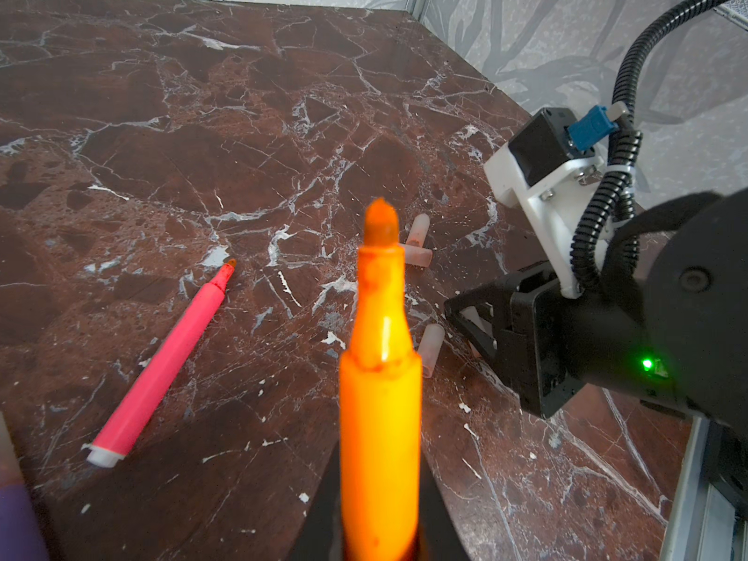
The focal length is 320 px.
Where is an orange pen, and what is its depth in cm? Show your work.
Position in the image: (380, 367)
Opposite edges: (340, 380), (421, 380)
Size in the image = 421 - 340 = 81 px
True size ≈ 1.5 cm
Distance = focal length * true size / size in the image = 320 * 1.5 / 81 = 5.9 cm
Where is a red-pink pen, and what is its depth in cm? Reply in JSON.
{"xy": [109, 449], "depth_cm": 14.6}
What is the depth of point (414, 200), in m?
0.330
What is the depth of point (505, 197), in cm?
18.9
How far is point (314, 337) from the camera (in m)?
0.218
